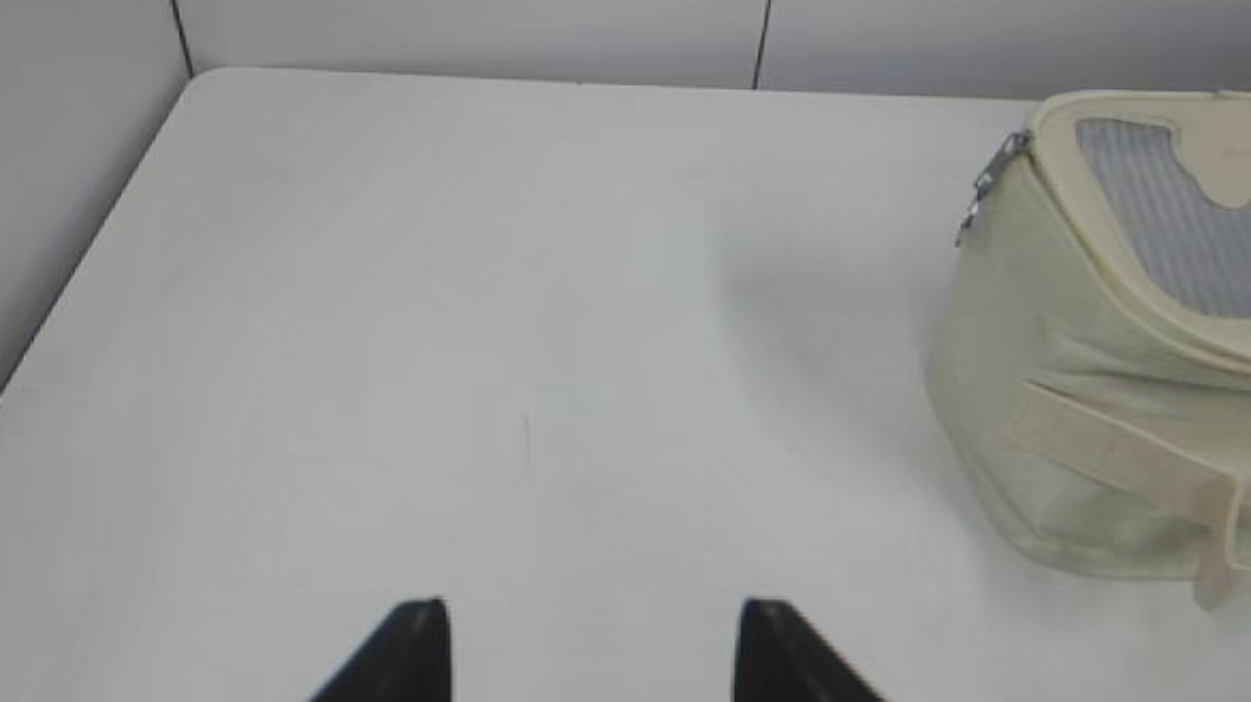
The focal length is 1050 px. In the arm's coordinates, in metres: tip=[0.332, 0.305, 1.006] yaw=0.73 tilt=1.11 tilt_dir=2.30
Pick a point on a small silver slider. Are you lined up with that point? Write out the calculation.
Small silver slider: pixel (989, 182)
Going straight down, the gripper lands: below the image
Offset right in the image: about 0.173 m
Offset up in the image: about 0.304 m
Image right, in the arm's axes = (cos(yaw), sin(yaw)) = (cos(0.73), sin(0.73)) = (0.745, 0.667)
Image up, in the arm's axes = (-sin(yaw), cos(yaw)) = (-0.667, 0.745)
Move = offset right * image right + offset up * image up = 0.173 * (0.745, 0.667) + 0.304 * (-0.667, 0.745) = (-0.074, 0.342) m
New position = tip + move = (0.332, 0.305) + (-0.074, 0.342) = (0.258, 0.647) m
Distance to move = sqrt((-0.074)^2 + 0.342^2) = 0.350 m
Lined up (within 0.02 m)? 0.350 >= 0.02, so no
